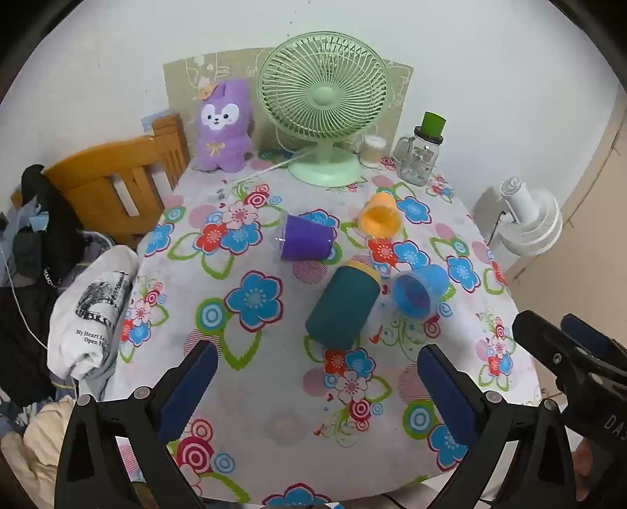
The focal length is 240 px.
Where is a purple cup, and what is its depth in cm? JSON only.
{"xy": [301, 239], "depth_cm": 33.6}
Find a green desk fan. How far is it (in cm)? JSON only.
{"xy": [323, 85], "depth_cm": 28.5}
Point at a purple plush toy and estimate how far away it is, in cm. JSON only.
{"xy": [225, 115], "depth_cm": 41.5}
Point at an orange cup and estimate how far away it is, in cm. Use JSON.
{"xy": [379, 219], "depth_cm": 42.2}
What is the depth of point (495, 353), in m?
0.310
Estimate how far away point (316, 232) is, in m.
0.347
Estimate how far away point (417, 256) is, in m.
0.412
